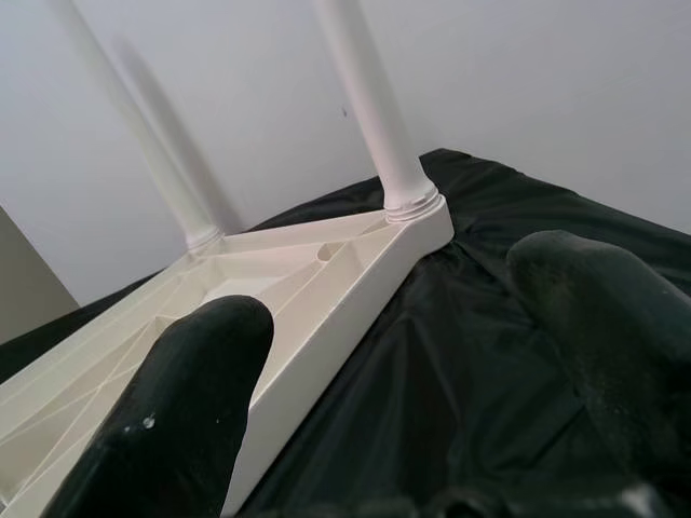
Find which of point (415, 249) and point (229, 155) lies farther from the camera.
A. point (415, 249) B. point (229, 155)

B.

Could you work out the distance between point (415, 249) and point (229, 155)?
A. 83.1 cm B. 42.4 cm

B.

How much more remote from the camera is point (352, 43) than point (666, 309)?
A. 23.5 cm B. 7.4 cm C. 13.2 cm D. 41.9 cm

A.

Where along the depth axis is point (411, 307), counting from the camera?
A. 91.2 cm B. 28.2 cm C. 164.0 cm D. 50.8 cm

B.

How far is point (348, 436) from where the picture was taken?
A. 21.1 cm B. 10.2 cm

A.

